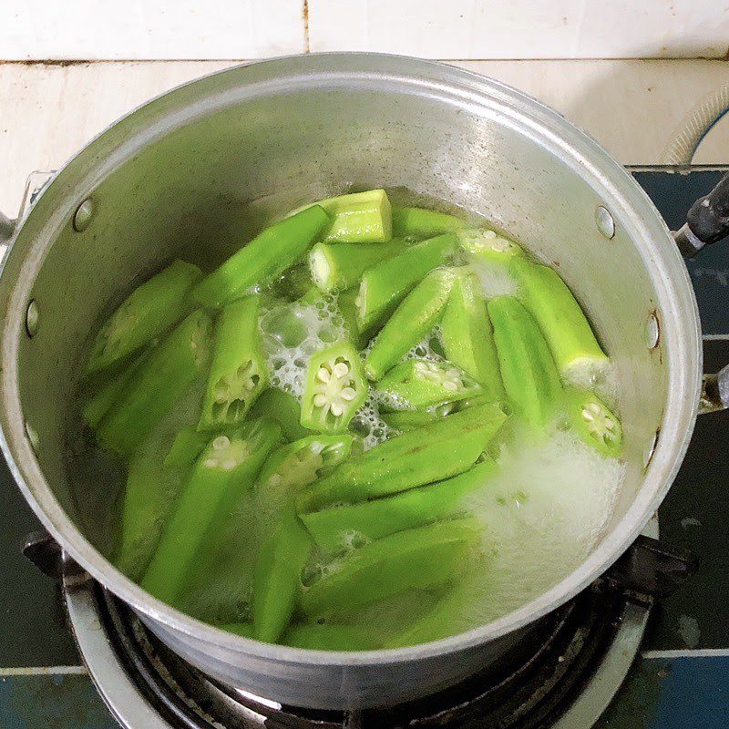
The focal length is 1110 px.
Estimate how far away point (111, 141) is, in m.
0.34
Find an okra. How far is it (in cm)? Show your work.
Position in the image: (408, 460)
Opposite edges: (297, 506), (505, 418)
Size in pixels = sqrt((505 - 297)^2 + (506 - 418)^2) = 226 px
Actual size ≈ 7.2 cm
Depth = focal length * actual size / size in pixels = 1110 * 7.2 / 226 = 35.4 cm
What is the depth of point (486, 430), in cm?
35.9
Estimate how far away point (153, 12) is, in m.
0.47
